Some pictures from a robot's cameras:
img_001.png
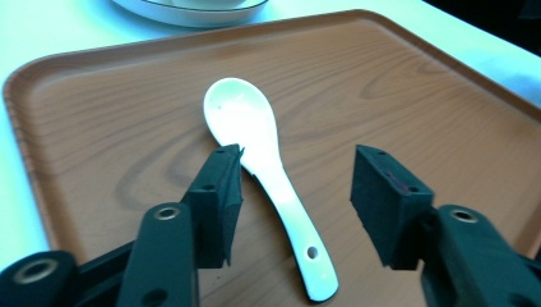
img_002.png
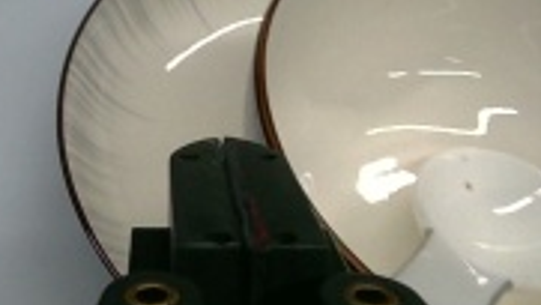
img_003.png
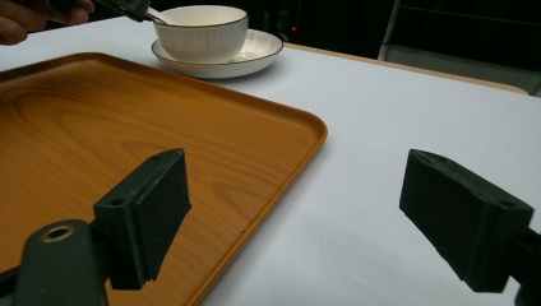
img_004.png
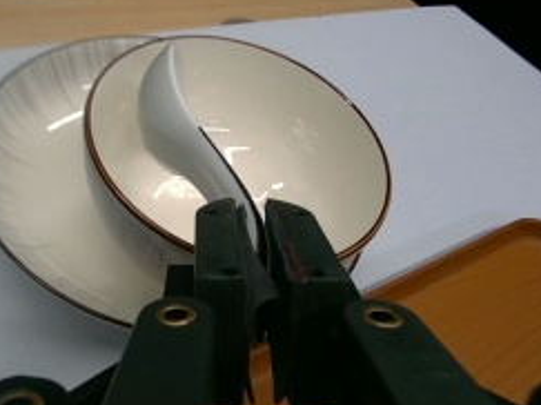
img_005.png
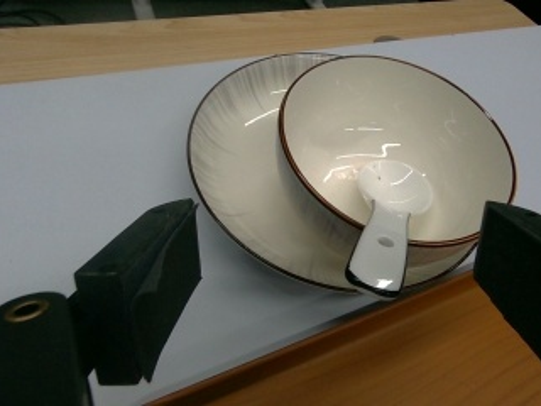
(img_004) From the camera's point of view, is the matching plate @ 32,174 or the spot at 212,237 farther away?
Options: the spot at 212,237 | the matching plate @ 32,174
the matching plate @ 32,174

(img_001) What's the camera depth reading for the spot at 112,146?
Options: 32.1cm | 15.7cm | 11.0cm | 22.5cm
15.7cm

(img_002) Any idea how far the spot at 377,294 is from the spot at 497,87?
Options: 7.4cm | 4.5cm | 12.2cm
12.2cm

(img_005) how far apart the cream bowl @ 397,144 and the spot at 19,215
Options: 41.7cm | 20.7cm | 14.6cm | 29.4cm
20.7cm

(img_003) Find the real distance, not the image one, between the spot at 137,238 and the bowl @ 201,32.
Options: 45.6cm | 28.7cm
28.7cm

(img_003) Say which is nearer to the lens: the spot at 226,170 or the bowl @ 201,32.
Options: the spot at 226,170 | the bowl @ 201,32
the spot at 226,170

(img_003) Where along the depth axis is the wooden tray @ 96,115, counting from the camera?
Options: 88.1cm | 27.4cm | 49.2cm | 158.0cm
27.4cm

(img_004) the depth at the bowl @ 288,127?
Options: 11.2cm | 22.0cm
22.0cm

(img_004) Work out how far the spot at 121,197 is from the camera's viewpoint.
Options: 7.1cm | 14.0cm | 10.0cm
14.0cm

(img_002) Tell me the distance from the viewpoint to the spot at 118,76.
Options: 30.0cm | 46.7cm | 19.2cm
19.2cm

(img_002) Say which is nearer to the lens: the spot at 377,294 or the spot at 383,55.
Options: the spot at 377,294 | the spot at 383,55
the spot at 377,294

